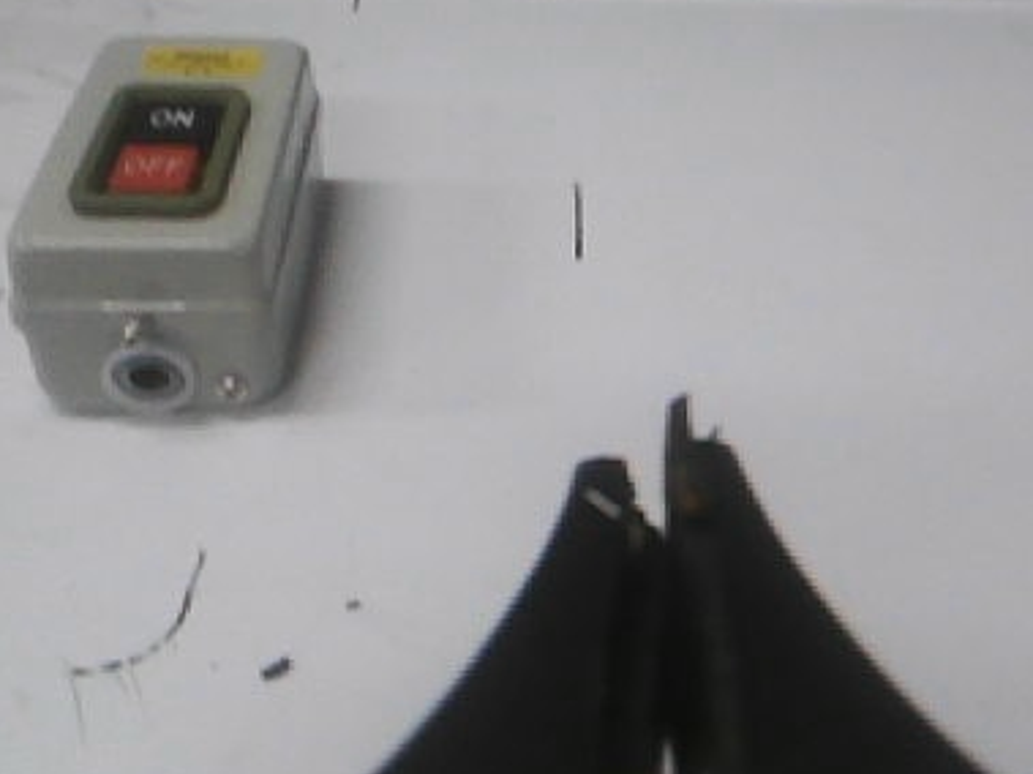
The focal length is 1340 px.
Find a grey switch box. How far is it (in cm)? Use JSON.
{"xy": [167, 222], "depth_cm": 30.3}
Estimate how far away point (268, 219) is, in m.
0.314
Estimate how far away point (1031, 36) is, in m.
0.514
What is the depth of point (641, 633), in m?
0.085
